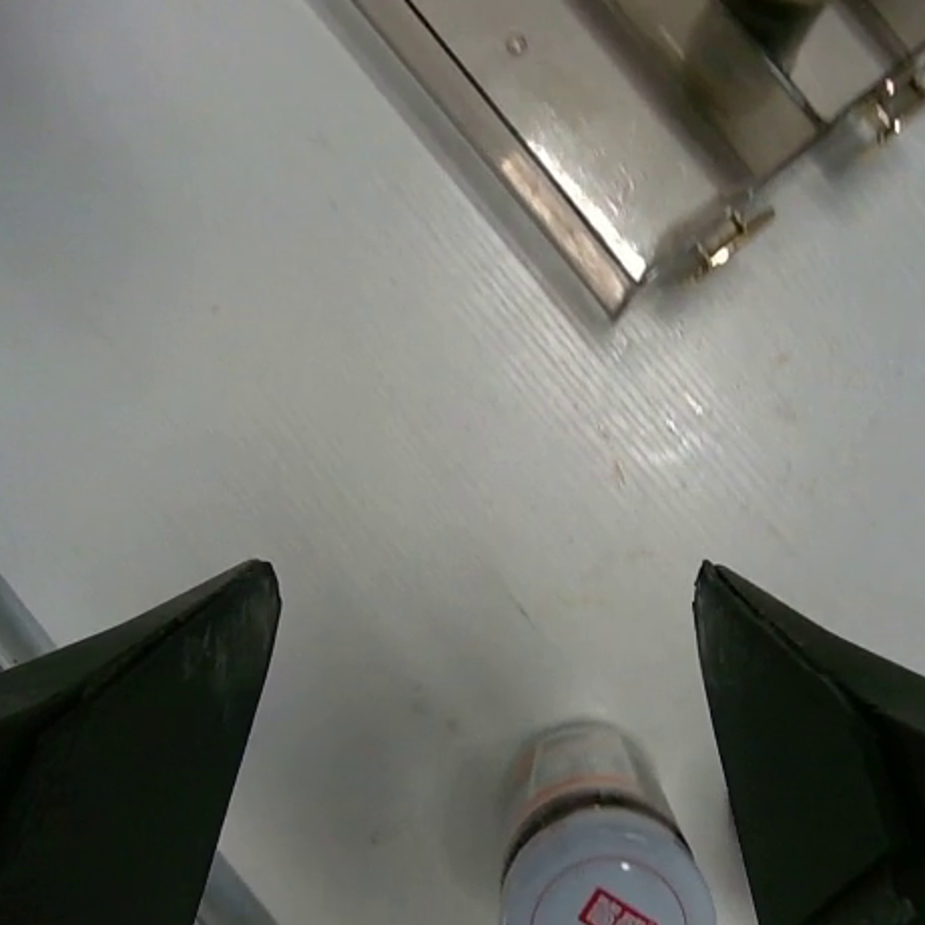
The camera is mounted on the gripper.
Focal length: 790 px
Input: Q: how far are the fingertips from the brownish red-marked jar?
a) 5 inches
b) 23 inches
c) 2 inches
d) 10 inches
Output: a
